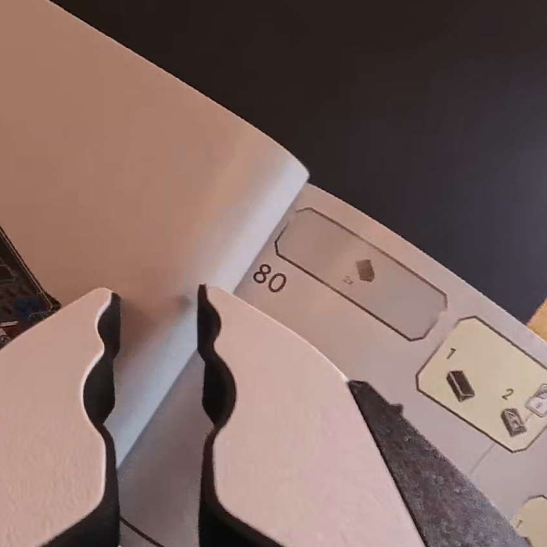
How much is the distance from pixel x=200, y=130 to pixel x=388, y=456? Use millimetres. 102 mm
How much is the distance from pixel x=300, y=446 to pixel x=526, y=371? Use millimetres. 130 mm
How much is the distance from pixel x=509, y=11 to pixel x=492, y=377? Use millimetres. 111 mm
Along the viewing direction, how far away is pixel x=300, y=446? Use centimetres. 8 cm
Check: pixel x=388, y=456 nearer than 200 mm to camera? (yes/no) yes
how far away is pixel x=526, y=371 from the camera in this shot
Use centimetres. 19 cm
